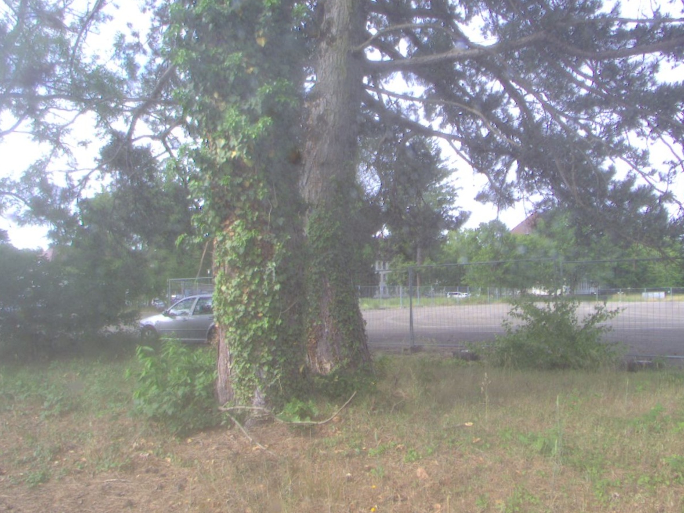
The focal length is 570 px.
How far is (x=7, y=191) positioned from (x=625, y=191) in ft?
42.9

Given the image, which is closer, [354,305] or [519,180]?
[354,305]

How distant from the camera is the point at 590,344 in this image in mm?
9433

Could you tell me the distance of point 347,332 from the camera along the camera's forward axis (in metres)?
6.94

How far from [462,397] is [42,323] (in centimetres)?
963

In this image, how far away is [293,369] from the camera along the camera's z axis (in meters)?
4.87

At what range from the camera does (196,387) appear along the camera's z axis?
4821 mm

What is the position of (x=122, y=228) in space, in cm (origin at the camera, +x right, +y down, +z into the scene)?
(-437, -53, 1156)

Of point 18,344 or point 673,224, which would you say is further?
point 18,344

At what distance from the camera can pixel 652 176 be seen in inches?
414

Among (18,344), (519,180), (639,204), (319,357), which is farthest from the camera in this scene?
(519,180)

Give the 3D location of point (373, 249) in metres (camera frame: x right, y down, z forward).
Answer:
(0.86, -0.16, 15.20)

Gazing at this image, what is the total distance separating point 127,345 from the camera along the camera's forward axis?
497 inches

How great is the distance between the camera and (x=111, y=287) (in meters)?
12.6

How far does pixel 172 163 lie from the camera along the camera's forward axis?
15.7ft

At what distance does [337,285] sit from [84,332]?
7110 millimetres

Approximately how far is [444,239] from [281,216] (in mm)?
10392

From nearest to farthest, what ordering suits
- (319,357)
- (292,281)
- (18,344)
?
(292,281)
(319,357)
(18,344)

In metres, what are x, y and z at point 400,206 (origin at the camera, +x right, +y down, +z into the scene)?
(1.40, -1.13, 13.77)

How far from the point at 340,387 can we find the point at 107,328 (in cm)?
852

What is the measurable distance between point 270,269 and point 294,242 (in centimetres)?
47

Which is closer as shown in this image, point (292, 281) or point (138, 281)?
point (292, 281)

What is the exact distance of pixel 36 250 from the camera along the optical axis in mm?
11562
